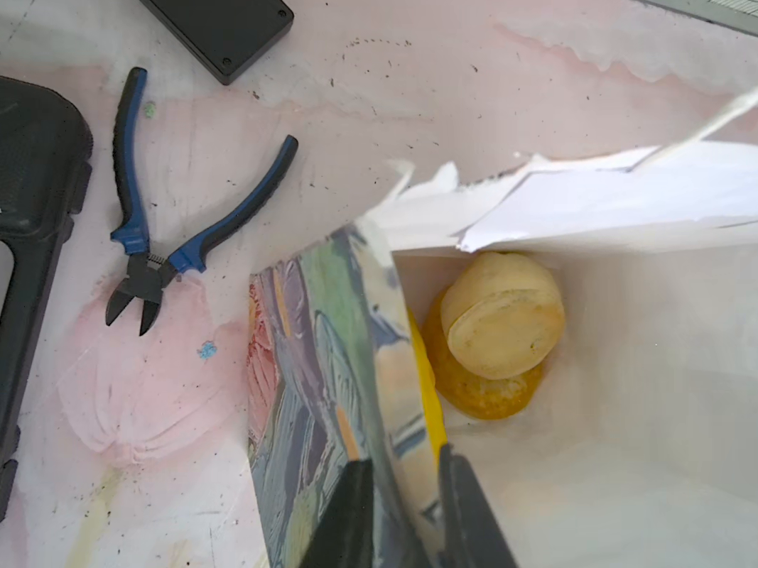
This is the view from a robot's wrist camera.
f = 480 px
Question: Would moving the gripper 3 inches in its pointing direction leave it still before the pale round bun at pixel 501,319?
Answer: yep

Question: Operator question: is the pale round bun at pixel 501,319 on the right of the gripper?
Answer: yep

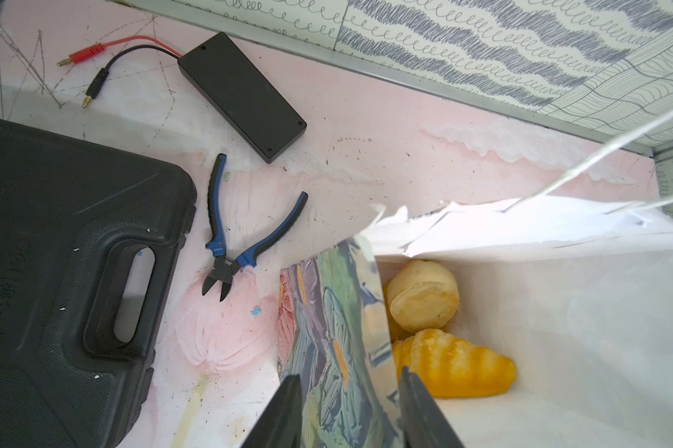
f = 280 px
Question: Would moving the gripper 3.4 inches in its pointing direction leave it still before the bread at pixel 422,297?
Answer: yep

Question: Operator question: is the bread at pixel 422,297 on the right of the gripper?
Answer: yep

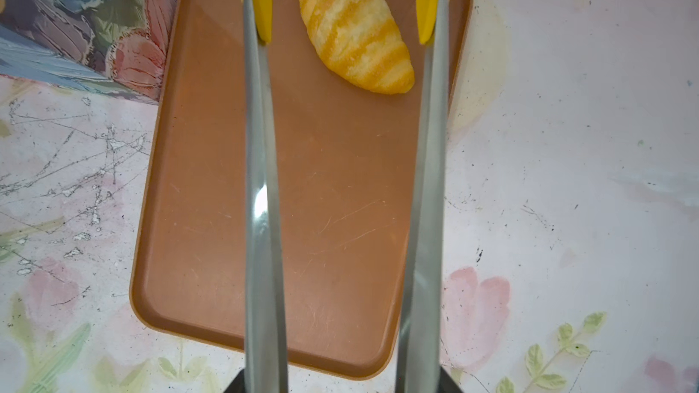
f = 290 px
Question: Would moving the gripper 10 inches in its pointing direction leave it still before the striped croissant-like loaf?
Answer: nope

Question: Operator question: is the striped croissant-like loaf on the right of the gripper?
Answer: yep

